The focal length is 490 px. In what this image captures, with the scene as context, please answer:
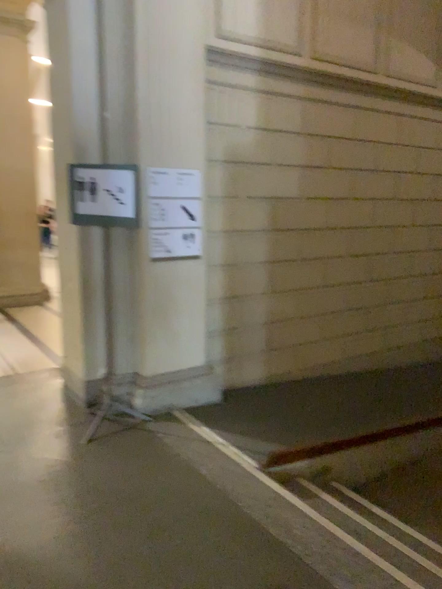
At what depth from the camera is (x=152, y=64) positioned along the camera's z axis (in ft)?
11.2

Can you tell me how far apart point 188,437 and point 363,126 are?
3.42 meters

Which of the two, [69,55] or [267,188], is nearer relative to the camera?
[69,55]

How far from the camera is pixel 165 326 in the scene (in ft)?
12.4

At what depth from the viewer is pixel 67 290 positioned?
13.0 feet

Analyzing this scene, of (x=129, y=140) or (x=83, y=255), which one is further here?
(x=83, y=255)

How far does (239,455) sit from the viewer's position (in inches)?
122

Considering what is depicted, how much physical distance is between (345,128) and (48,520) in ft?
13.4

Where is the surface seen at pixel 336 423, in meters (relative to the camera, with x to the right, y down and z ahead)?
(0.87, 1.00, 3.76)

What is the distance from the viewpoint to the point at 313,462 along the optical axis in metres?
3.32

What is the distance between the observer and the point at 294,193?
4.50 meters

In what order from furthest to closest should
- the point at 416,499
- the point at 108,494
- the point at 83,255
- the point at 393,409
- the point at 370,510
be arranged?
the point at 393,409, the point at 83,255, the point at 416,499, the point at 370,510, the point at 108,494

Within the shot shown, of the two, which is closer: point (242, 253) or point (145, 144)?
point (145, 144)

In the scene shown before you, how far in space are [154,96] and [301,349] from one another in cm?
268

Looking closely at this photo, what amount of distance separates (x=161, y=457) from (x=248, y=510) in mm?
746

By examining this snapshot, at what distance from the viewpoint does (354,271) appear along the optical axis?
4.97 metres

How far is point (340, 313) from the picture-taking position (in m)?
4.95

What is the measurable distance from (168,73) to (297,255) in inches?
78.3

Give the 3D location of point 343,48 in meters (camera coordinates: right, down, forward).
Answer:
(1.14, -2.29, 4.61)

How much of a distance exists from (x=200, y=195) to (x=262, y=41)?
4.70ft

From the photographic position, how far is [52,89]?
3707 mm

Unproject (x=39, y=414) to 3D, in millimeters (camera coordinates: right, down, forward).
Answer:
(-1363, 906, 3666)

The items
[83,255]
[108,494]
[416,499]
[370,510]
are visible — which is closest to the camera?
[108,494]
